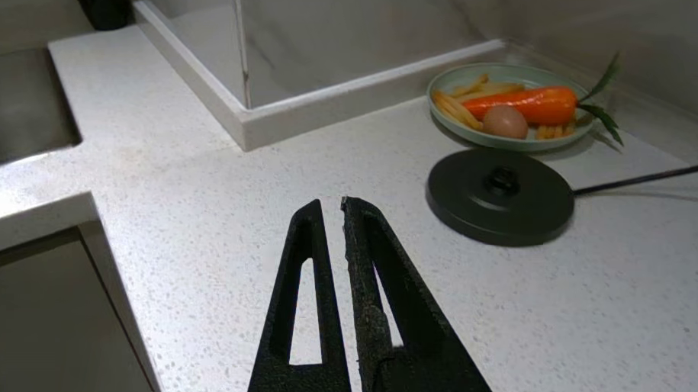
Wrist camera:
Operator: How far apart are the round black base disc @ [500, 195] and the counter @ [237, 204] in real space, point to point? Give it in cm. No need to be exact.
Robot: 26 cm.
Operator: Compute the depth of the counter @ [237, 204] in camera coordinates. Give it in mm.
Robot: 490 mm.
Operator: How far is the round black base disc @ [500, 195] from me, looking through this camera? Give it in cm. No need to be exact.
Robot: 48 cm.
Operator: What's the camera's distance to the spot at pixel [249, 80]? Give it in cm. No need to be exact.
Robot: 53 cm.
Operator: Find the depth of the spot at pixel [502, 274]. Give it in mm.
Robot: 424 mm.
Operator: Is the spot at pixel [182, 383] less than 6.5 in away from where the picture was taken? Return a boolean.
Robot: False
